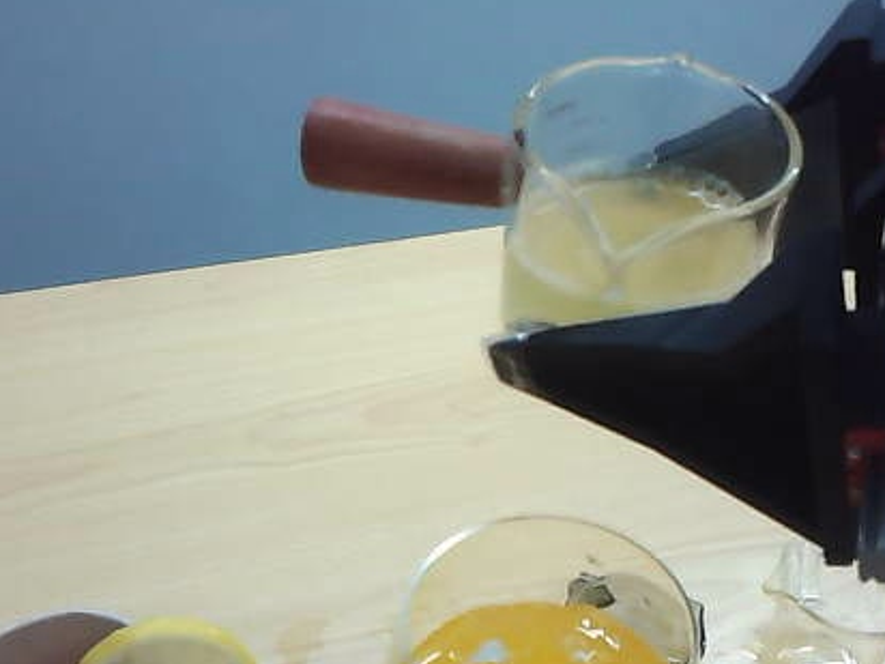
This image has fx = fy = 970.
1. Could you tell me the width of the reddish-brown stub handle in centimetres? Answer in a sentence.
I'd estimate 1.7 cm.
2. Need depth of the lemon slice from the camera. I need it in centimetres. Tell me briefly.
About 31.1 cm.
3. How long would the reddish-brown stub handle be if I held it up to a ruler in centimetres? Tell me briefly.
About 4.9 cm.
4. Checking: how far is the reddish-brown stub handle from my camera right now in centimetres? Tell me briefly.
About 21.2 cm.
